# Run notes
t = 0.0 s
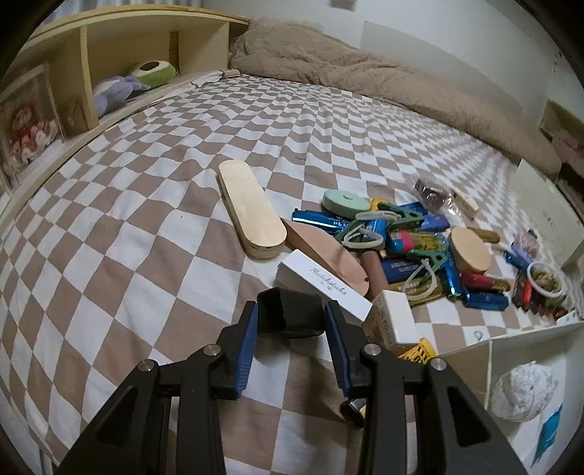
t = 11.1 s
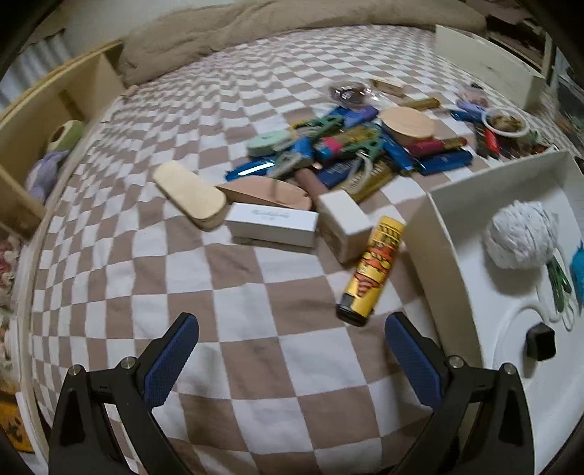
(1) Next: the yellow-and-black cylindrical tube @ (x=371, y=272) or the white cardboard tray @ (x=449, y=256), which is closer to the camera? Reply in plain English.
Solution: Closer: the white cardboard tray
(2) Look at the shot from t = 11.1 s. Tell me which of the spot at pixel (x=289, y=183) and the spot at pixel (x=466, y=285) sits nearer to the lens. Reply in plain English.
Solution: The spot at pixel (x=466, y=285) is the nearer one.
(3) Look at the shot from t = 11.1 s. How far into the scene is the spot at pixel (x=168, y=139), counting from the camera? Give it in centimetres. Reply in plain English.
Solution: Estimated at 28 centimeters.
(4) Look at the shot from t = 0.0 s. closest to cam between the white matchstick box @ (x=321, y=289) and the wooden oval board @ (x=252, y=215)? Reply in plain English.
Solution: The white matchstick box sits closer.
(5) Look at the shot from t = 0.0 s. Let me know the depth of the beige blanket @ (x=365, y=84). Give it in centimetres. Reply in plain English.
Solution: Approximately 69 centimeters.
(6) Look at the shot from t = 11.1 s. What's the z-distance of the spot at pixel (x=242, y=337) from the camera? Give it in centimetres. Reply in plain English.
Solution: 13 centimeters from the camera.
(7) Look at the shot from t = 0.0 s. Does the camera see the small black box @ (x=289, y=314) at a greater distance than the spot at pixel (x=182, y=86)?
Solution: No.
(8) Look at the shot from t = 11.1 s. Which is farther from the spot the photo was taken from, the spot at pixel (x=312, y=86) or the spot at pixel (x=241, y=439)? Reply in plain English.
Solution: The more distant is the spot at pixel (x=312, y=86).
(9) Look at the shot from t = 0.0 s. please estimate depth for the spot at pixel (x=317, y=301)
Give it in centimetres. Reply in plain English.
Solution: I'd estimate 12 centimeters.
